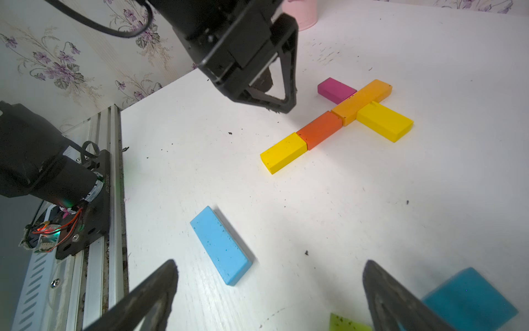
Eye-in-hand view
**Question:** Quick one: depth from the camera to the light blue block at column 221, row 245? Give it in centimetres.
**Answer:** Close to 20.0 centimetres.

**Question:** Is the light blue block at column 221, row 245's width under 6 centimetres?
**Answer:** yep

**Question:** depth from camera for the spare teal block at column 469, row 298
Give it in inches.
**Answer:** 5.3 inches from the camera.

